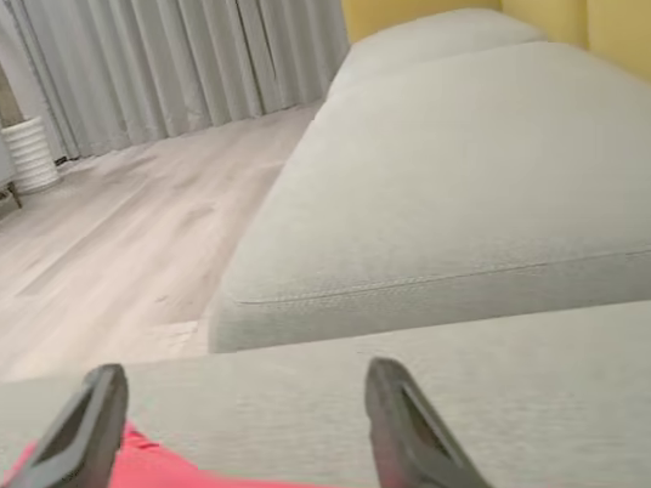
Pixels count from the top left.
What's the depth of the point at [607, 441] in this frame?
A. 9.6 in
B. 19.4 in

A

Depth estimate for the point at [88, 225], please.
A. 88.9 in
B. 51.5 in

A

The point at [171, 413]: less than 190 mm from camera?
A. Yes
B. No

B

